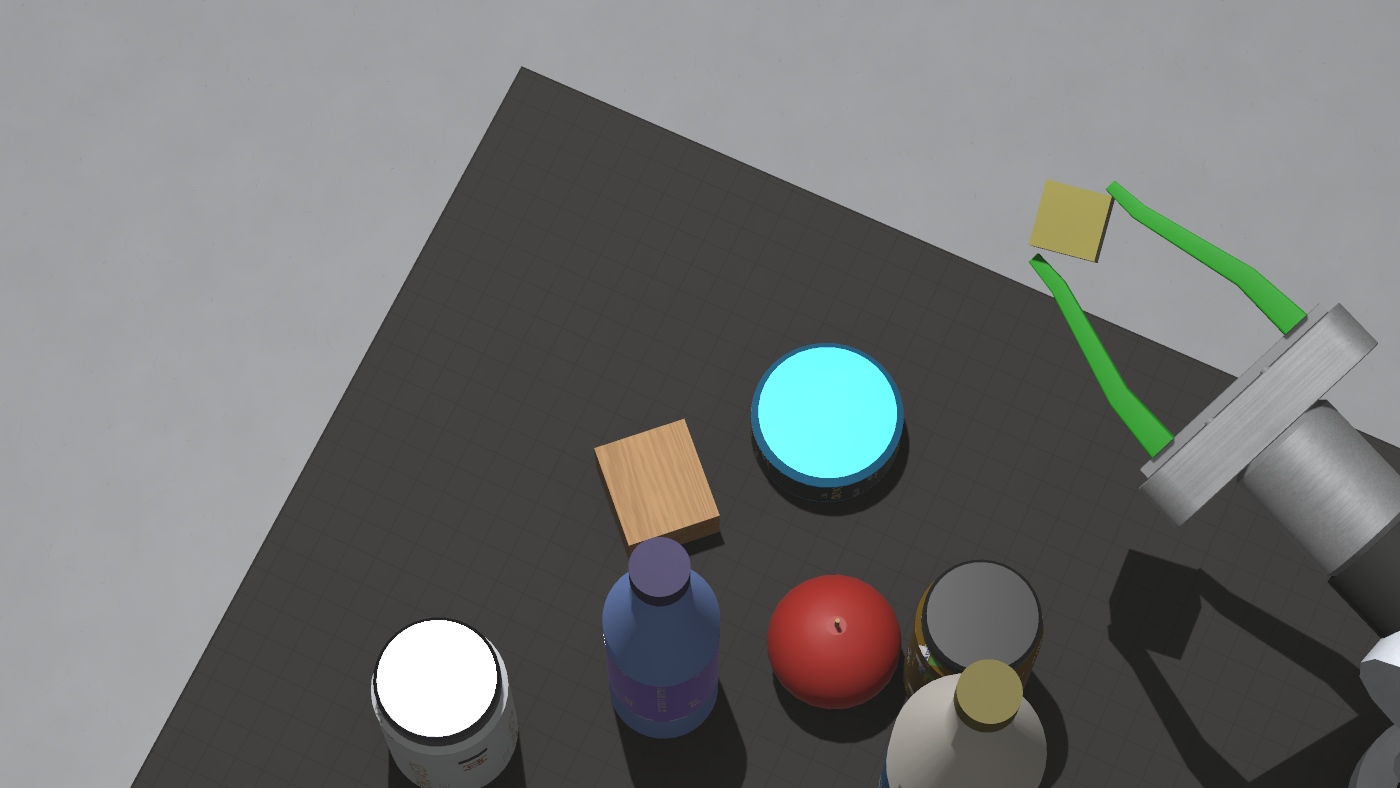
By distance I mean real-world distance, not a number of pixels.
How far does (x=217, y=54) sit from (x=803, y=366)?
1197 mm

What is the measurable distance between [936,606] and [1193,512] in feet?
0.719

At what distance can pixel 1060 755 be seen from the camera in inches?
67.82

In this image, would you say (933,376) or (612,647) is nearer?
(612,647)

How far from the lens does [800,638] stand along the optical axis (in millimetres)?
1680

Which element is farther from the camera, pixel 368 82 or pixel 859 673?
pixel 368 82

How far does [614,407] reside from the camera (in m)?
1.789

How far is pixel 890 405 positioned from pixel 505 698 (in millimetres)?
284

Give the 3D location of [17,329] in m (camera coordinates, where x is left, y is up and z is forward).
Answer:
(0.590, 0.056, 2.728)

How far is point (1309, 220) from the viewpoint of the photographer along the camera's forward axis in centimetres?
276.4

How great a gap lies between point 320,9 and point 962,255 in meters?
0.616

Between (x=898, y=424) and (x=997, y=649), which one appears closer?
(x=997, y=649)

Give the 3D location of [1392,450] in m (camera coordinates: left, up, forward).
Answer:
(-0.391, -0.032, 1.781)

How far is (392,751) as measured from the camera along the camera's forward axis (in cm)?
167.6

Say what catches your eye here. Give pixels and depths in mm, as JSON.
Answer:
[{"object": "can", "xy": [826, 422], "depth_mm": 1749}, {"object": "block", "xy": [657, 486], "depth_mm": 1741}]

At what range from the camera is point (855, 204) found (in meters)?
2.768

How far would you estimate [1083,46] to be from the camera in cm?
282.0

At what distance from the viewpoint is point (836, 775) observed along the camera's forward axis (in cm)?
171.9
